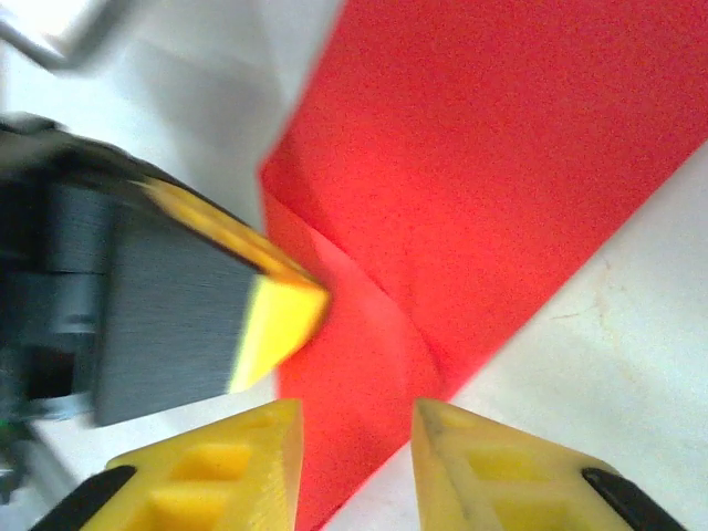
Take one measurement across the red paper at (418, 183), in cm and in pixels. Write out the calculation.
Physical span ≈ 9.6 cm
Edge pixels: (313, 78), (541, 305)
Span in pixels = √((541 − 313)² + (305 − 78)²) = 322 px
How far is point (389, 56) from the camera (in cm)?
12.4
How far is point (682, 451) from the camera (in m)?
0.098
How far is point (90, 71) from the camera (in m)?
0.202
